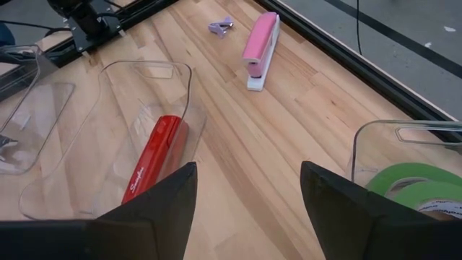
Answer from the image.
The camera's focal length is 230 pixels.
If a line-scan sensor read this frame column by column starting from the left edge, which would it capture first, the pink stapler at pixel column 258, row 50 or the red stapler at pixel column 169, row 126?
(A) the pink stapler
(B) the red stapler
B
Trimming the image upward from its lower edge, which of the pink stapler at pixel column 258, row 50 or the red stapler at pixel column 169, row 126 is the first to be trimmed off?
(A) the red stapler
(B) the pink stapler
A
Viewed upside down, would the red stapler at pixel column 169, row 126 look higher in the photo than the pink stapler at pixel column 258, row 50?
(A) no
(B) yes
B
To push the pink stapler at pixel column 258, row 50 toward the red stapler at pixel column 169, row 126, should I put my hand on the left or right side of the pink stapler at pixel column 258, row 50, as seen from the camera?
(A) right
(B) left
A
